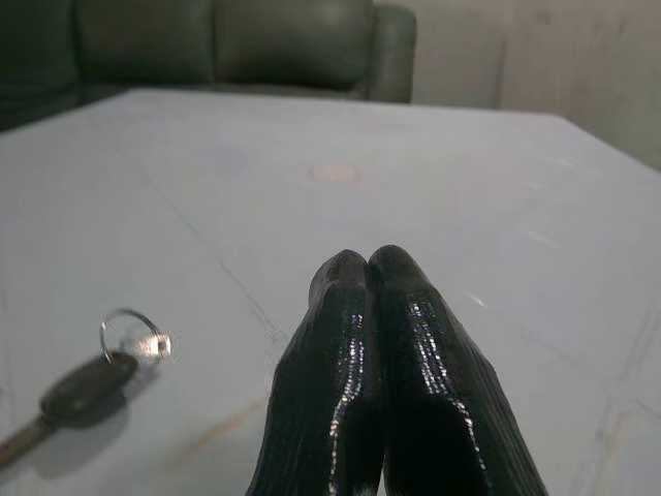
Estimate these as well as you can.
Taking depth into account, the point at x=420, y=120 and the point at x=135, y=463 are seventy-two centimetres apart.
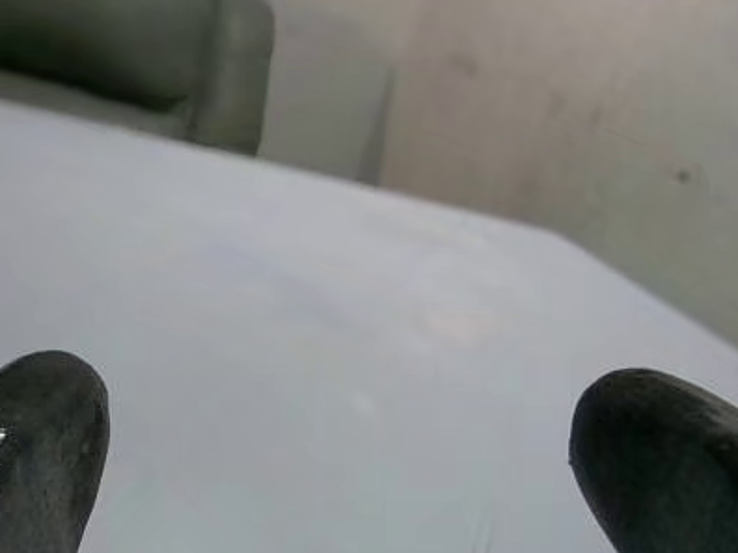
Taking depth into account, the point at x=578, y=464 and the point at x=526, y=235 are eighty-five centimetres apart.
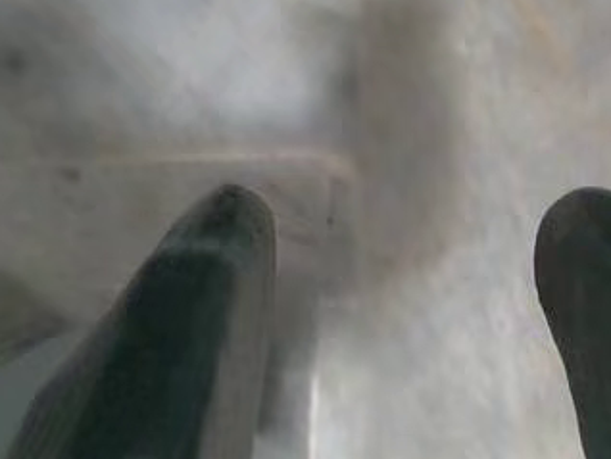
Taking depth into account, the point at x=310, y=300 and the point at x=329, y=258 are four centimetres apart.
